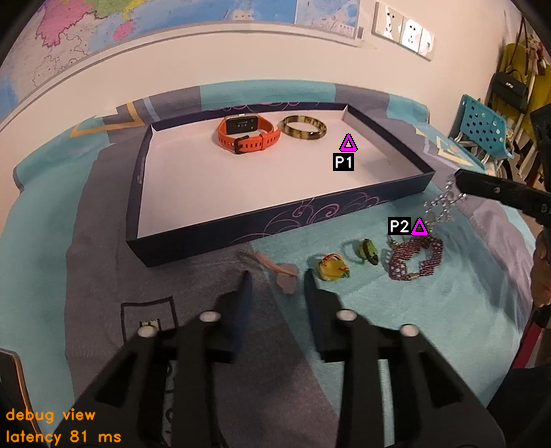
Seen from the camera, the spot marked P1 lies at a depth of 26.2 centimetres.
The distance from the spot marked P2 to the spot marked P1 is 15.2 centimetres.
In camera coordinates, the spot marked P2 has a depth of 16.6 centimetres.
